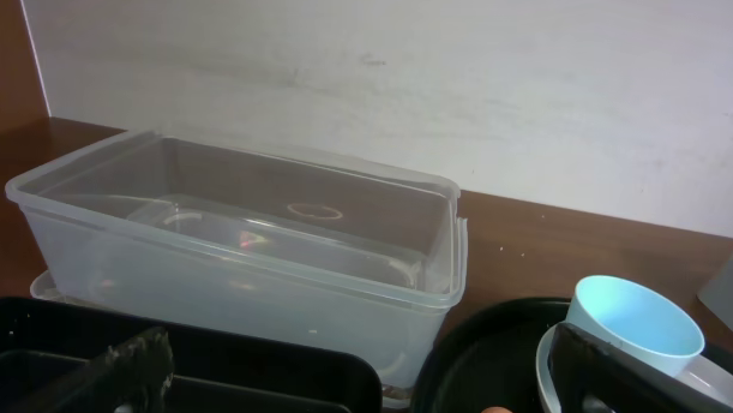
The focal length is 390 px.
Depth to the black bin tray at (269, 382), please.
Approximately 27.0 cm
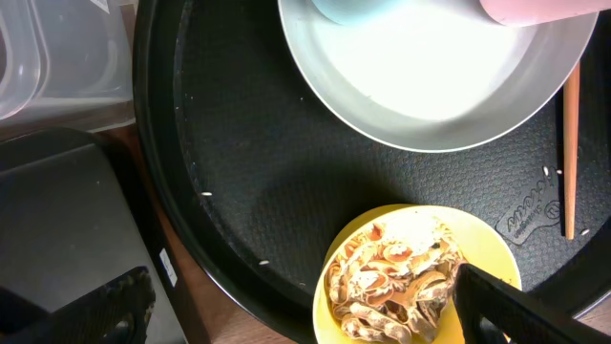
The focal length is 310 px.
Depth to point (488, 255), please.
Approximately 18.6 cm
